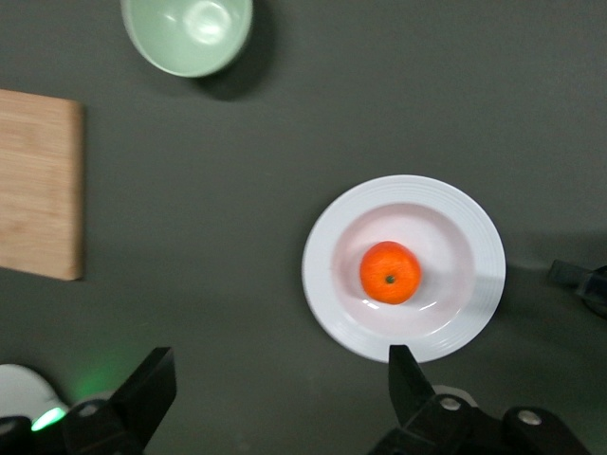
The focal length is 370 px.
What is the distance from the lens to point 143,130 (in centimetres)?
45.7

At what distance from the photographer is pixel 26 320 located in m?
0.544

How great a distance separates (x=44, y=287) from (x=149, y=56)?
1.217ft

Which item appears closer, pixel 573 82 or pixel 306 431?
pixel 573 82

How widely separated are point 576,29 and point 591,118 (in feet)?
0.295

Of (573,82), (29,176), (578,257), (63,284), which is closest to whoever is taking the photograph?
(573,82)

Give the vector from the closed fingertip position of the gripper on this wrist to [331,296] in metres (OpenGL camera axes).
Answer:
(0.040, -0.014, -0.271)

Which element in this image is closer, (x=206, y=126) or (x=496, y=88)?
(x=496, y=88)

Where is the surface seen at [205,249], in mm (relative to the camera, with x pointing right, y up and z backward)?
(-131, -24, -477)

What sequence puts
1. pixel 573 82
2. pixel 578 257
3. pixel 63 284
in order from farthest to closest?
pixel 63 284, pixel 578 257, pixel 573 82

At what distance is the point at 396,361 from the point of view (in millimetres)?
136

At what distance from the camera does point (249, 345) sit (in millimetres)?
495

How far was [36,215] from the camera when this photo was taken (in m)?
0.490

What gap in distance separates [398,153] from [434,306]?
18.4 centimetres

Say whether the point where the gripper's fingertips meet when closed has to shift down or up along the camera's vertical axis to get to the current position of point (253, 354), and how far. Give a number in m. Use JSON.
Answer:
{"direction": "down", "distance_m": 0.104}

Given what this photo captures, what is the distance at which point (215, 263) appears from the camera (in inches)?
18.87

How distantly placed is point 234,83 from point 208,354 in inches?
13.99

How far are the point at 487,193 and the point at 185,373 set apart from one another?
18.12 inches

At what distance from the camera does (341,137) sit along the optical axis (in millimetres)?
423

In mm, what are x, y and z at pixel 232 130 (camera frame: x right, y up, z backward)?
(-88, 121, -440)

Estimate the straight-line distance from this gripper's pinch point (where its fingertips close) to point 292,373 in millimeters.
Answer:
354

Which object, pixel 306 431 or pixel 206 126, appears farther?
pixel 306 431

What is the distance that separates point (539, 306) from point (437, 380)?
0.493 feet

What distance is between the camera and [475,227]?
394 mm

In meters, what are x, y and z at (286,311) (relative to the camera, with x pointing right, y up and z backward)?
(-0.025, -0.104, -0.478)

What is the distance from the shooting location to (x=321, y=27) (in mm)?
401

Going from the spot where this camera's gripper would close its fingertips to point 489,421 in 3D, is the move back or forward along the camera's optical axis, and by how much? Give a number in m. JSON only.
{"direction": "back", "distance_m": 0.060}
